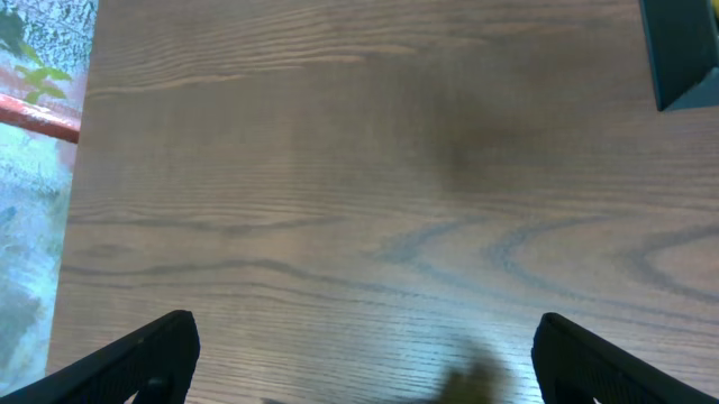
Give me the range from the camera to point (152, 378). roughly 7.7 centimeters
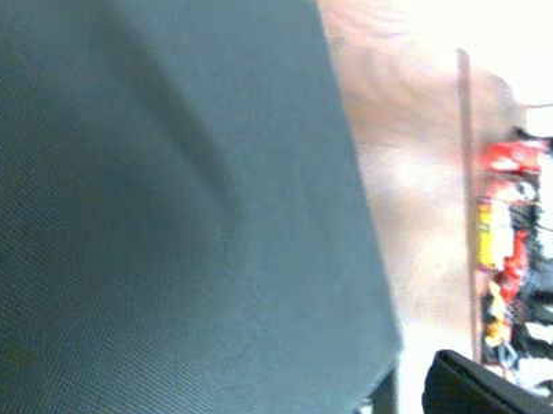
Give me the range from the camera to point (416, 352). roughly 56.0 centimeters
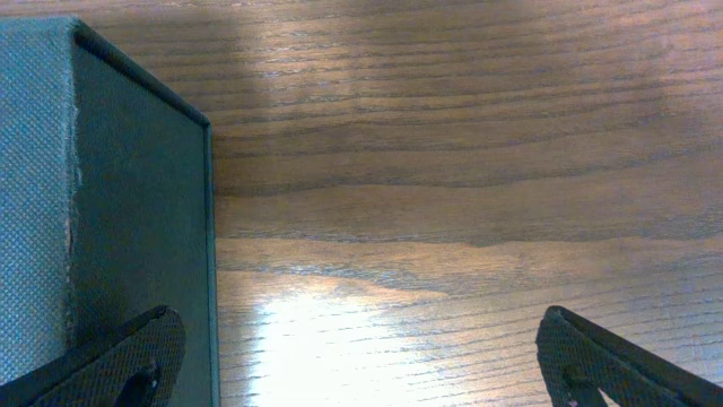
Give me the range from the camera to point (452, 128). roughly 16.3 centimeters
